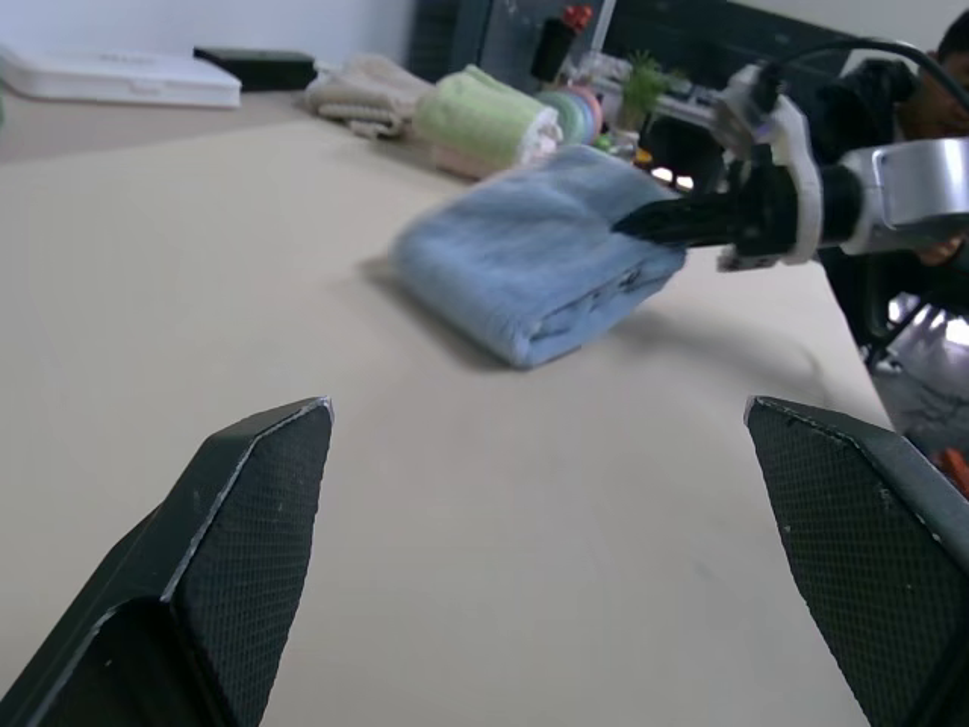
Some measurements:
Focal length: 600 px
> Wider than 0.06 meters? I mean the towel at (523, 264). Answer yes or no.
yes
> please estimate depth for the towel at (523, 264)
Use m.
It's roughly 0.331 meters from the lens.
